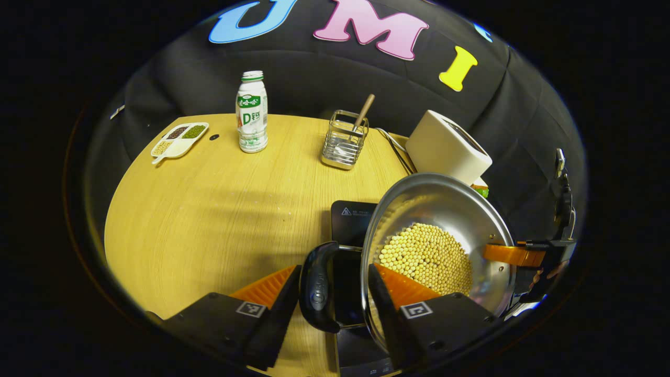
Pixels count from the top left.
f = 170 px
Measured from the camera, is the flat black induction cooktop at <350, 217> farther than pixel <378, 291>? Return JSON.
Answer:
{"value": true}
how far the flat black induction cooktop at <350, 217> from the shiny round steel pot at <445, 209>
Give it in cm. Return JSON.
Answer:
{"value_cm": 16.5}
What's the 3D distance pixel <231, 101> to pixel <244, 130>, in cm? Return JSON.
Answer:
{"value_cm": 30.7}
Say the depth of pixel <393, 85>. Give it in cm. Return JSON.
Answer:
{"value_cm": 46.4}
Does the yellow wooden table at <220, 209> lie farther from the camera than pixel <402, 94>? Return JSON.
Answer:
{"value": false}
